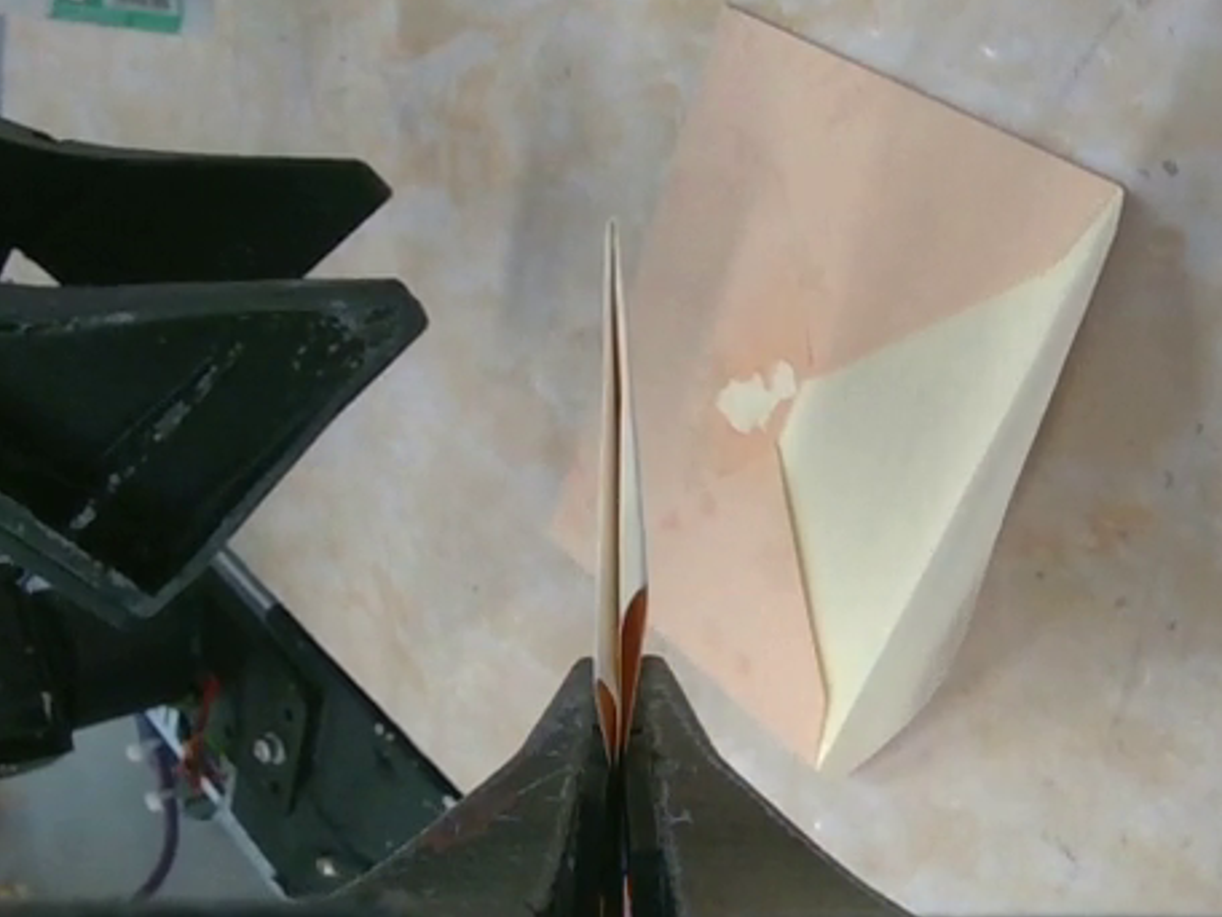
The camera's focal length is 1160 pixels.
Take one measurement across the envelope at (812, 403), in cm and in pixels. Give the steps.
Real size ≈ 15.9 cm
Edges: (710, 675), (926, 101)
Apparent size = √((926 - 710)² + (675 - 101)²) = 613 px
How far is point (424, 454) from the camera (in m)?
0.397
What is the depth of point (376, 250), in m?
0.397
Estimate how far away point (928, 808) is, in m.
0.285
